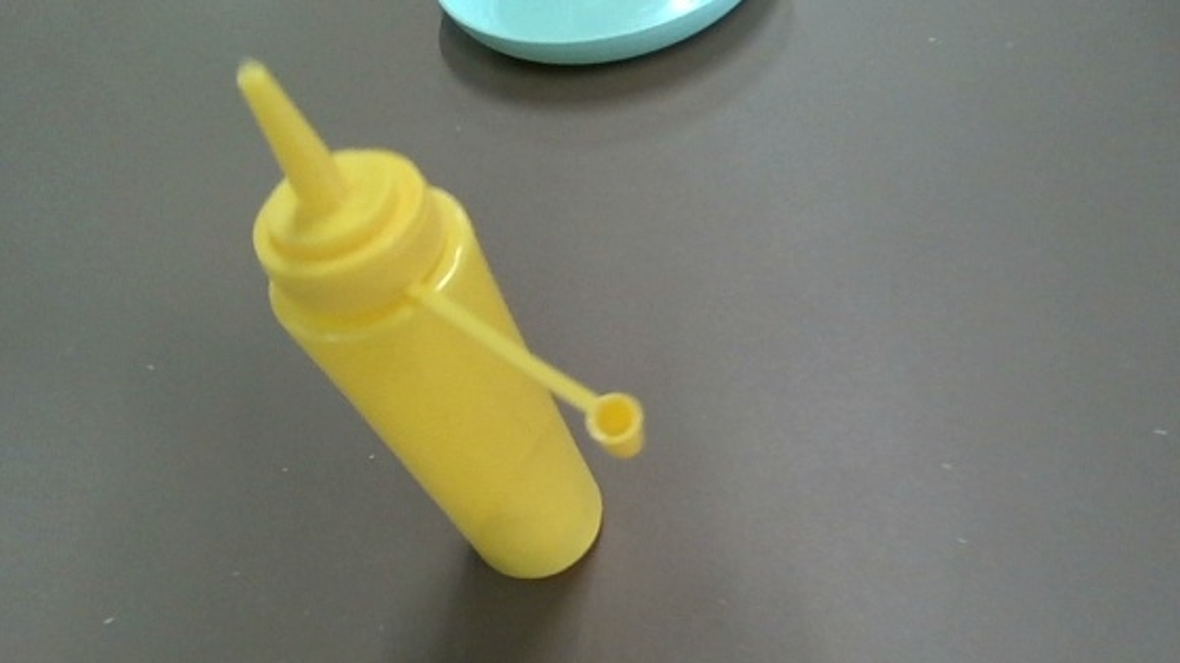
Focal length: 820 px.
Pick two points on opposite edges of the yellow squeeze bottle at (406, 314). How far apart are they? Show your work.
Real size: about 4.7 cm
Edges: (333, 381), (480, 249)
Size in pixels = sqrt((480 - 333)^2 + (381 - 249)^2) = 198 px
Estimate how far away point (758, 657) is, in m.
0.26
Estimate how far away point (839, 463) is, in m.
0.29
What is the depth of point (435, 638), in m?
0.28
